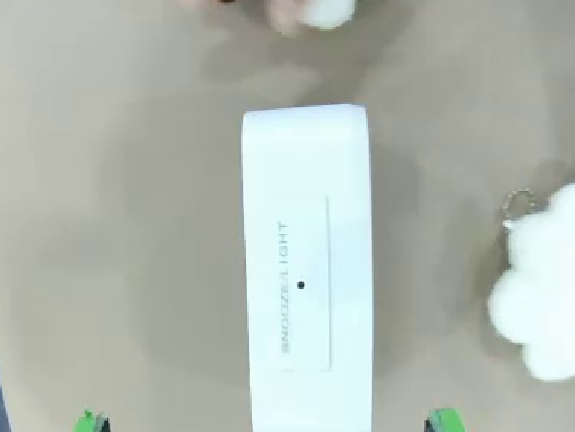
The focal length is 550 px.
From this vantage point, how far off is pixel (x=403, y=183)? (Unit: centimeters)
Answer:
I'd estimate 26.8 cm.
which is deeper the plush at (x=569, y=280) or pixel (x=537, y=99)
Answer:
That would be pixel (x=537, y=99).
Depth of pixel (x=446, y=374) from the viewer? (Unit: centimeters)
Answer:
About 26.9 cm.
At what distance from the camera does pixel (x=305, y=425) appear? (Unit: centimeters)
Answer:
20.0 cm.
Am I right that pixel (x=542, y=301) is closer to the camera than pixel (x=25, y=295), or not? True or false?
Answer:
True
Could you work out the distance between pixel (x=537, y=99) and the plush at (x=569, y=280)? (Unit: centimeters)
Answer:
roughly 9.7 cm
